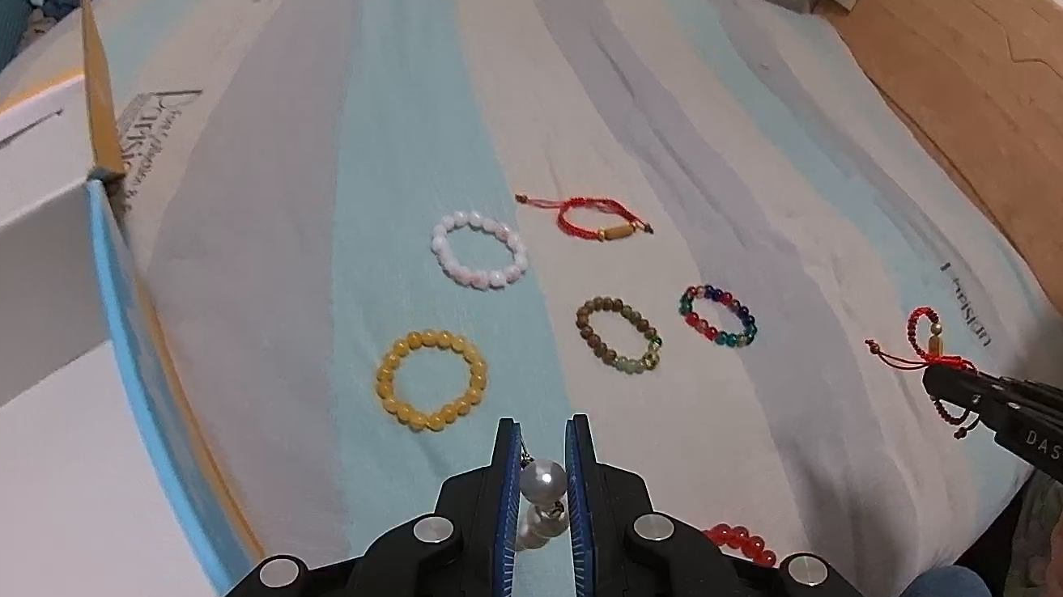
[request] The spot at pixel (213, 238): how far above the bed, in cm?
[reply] 0.0
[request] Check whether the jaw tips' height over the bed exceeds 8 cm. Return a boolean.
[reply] True.
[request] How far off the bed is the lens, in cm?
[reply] 26.5
